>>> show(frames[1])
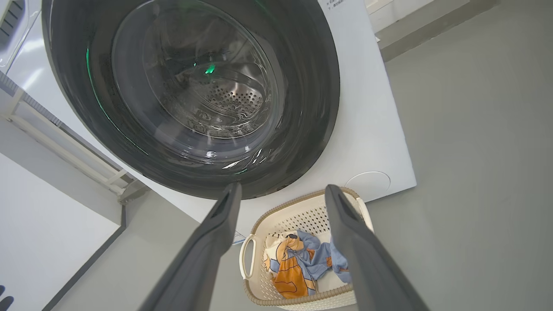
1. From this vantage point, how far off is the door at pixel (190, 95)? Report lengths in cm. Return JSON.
{"answer_cm": 42.9}
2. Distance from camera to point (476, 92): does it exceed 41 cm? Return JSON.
{"answer": true}
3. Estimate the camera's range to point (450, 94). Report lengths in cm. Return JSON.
{"answer_cm": 65.1}
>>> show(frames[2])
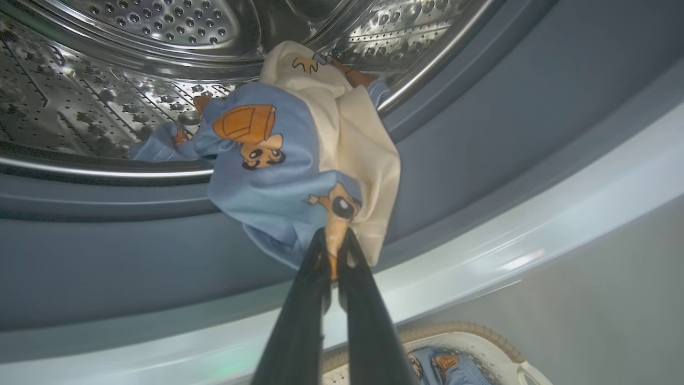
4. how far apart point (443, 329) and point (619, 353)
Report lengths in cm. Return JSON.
{"answer_cm": 29.8}
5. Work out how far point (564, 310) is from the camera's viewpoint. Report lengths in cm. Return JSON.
{"answer_cm": 37.1}
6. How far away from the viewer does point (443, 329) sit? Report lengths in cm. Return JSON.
{"answer_cm": 26.5}
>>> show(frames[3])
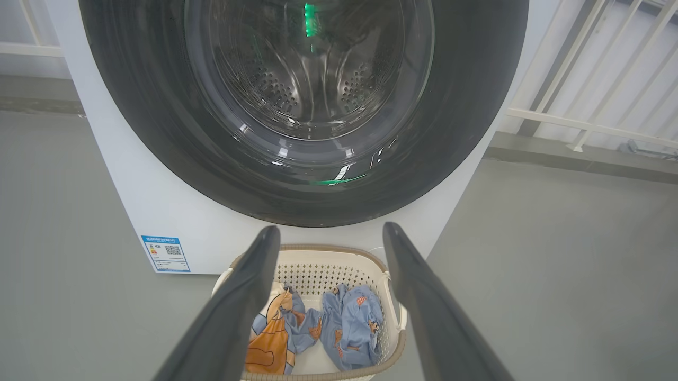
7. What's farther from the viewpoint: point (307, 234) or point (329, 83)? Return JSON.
{"answer": "point (307, 234)"}
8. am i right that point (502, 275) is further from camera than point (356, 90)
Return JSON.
{"answer": true}
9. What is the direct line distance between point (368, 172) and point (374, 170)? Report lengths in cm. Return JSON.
{"answer_cm": 0.9}
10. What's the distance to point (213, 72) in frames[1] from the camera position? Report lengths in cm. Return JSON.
{"answer_cm": 39.6}
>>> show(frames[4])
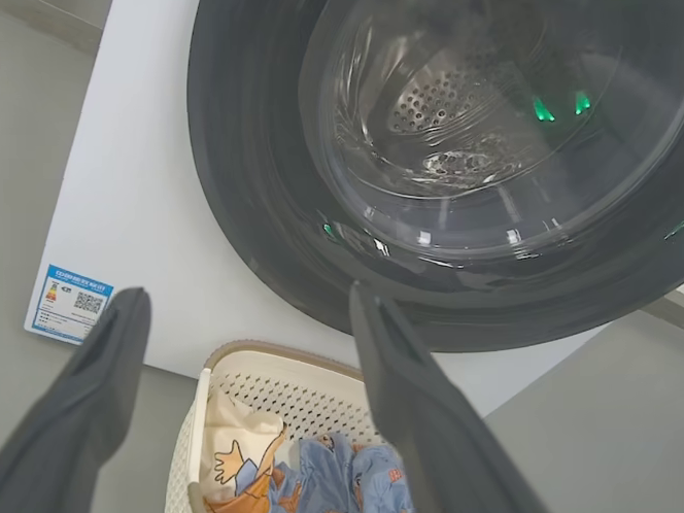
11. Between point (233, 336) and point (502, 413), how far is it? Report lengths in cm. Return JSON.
{"answer_cm": 54.8}
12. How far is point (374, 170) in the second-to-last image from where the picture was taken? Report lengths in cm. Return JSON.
{"answer_cm": 38.5}
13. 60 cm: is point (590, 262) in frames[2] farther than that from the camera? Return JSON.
{"answer": false}
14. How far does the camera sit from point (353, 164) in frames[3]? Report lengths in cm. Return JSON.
{"answer_cm": 39.7}
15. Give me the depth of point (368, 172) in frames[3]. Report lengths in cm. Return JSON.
{"answer_cm": 38.7}
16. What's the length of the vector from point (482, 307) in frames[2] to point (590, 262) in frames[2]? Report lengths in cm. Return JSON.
{"answer_cm": 19.6}
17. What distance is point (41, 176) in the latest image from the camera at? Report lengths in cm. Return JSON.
{"answer_cm": 69.1}
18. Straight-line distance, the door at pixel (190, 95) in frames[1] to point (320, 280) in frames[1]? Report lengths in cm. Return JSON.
{"answer_cm": 48.1}
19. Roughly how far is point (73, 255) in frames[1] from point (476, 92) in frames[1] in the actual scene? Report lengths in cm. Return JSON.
{"answer_cm": 239.8}
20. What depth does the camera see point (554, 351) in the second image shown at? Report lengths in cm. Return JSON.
{"answer_cm": 34.6}
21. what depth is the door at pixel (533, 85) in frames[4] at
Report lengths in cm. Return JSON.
{"answer_cm": 44.6}
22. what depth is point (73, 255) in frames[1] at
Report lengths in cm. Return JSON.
{"answer_cm": 148.1}
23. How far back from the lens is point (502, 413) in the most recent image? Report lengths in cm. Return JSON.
{"answer_cm": 91.2}
